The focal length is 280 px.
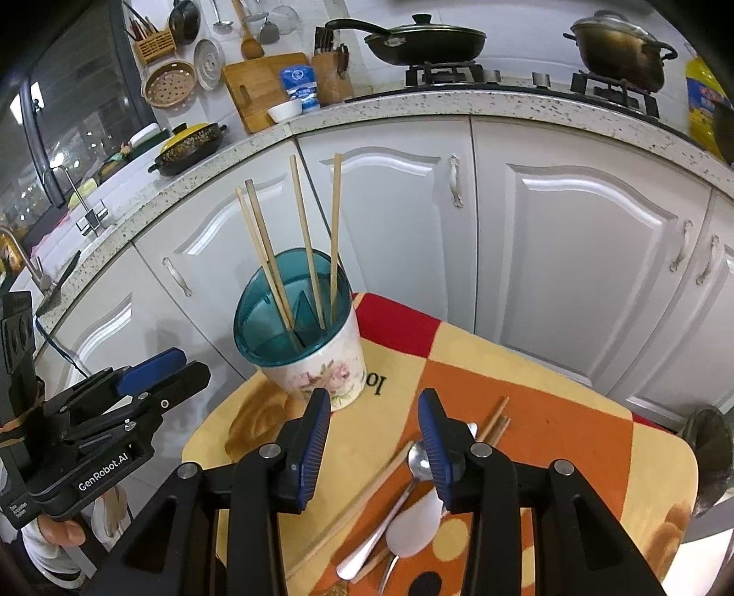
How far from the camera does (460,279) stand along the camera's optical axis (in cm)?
65.4

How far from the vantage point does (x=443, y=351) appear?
12.88 inches

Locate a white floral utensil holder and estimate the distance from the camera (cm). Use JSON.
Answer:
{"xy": [321, 367], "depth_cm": 23.7}

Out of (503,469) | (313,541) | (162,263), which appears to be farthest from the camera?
(162,263)

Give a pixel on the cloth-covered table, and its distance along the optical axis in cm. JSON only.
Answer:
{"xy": [551, 413], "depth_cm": 23.9}

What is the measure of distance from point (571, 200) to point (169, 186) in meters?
0.723

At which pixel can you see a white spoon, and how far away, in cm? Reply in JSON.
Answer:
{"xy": [413, 523], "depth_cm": 18.7}

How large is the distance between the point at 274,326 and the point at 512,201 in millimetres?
444

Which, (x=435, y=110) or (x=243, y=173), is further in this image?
(x=243, y=173)

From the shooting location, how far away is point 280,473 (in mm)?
70

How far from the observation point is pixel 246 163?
1.716 feet

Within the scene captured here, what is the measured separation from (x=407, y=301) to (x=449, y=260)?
0.250 metres

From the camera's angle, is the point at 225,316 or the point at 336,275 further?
the point at 225,316

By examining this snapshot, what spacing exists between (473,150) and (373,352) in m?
0.387

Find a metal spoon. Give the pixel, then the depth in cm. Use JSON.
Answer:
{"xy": [418, 463], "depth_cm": 23.5}

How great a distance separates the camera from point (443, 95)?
1.070 ft

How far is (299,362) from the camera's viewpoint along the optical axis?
22.1cm

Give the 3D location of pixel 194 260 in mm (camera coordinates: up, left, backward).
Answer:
(142, 380, -518)

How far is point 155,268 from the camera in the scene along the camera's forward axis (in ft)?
1.473

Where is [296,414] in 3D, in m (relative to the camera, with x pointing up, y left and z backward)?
(-0.105, 0.087, -0.316)

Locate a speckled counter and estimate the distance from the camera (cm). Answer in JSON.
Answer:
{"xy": [505, 106], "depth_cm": 28.5}

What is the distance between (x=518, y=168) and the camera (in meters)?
0.372
